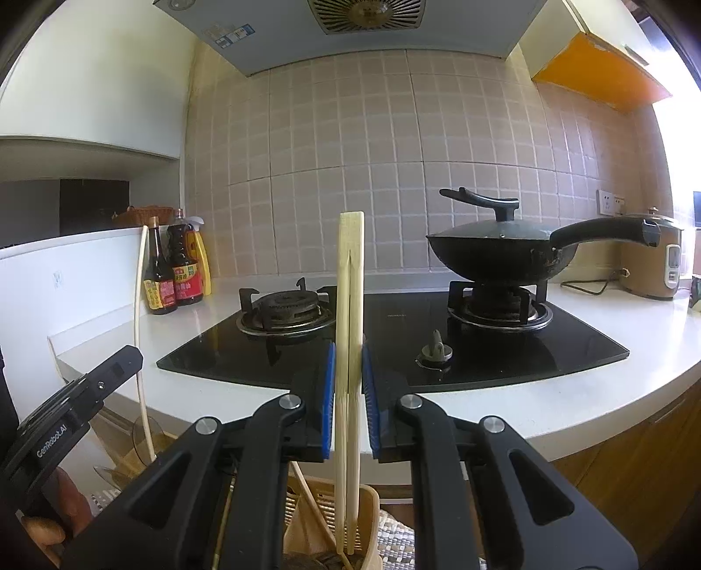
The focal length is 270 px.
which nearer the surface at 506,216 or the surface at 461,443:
the surface at 461,443
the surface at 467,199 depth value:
39.2 centimeters
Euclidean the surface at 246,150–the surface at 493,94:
80.8 centimeters
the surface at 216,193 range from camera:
78.2 centimeters
